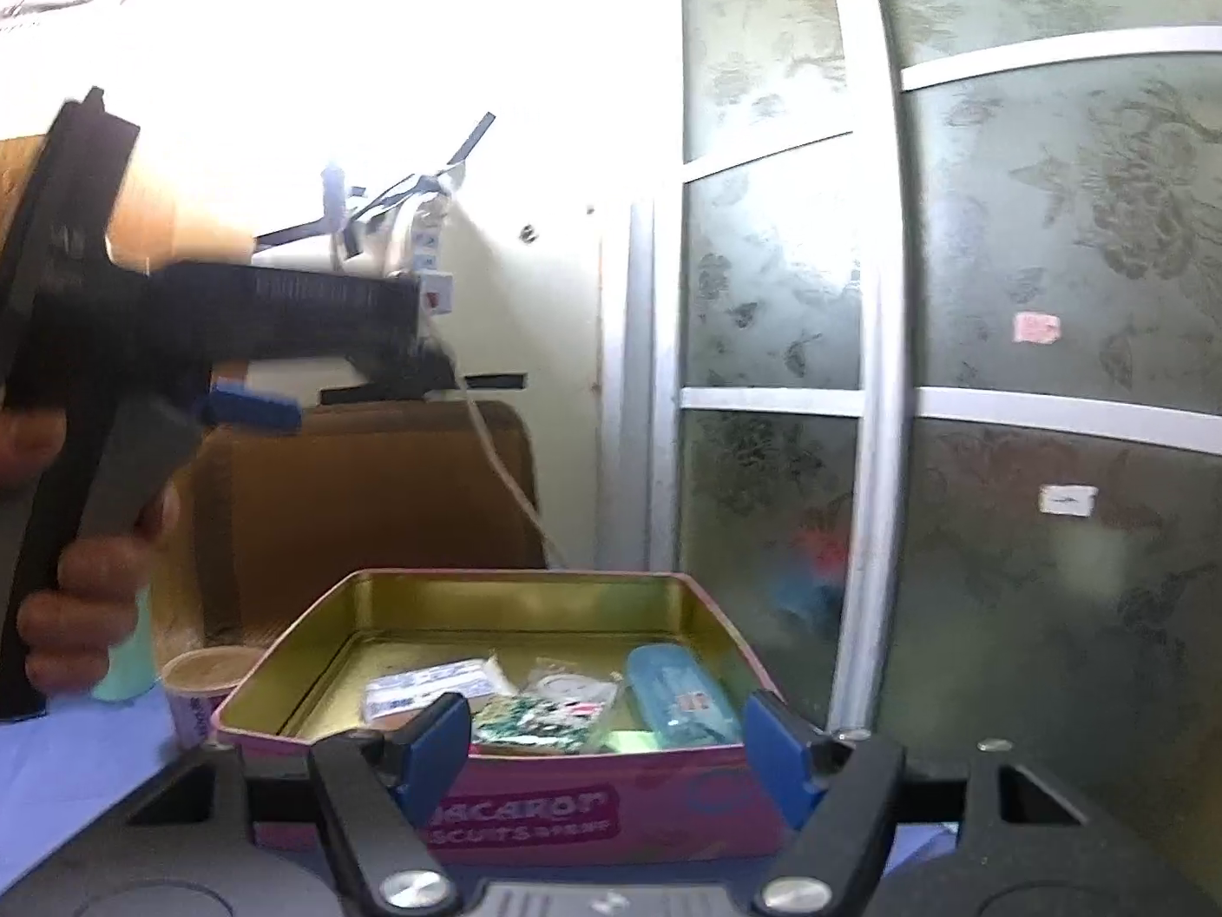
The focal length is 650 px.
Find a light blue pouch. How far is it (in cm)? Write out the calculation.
Position in the image: (679, 693)
Endpoints: (640, 720), (714, 681)
Span in pixels = √((714 - 640)² + (720 - 681)²) = 84 px
Real span ≈ 5.5 cm
Depth = focal length × real span / span in pixels = 650 × 5.5 / 84 = 42.6 cm
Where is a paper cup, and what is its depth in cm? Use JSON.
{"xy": [201, 689], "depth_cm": 33.0}
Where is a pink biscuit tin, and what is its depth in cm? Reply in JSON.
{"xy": [709, 806], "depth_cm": 28.7}
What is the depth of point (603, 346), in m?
0.749
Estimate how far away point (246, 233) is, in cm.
50.3
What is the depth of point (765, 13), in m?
0.520
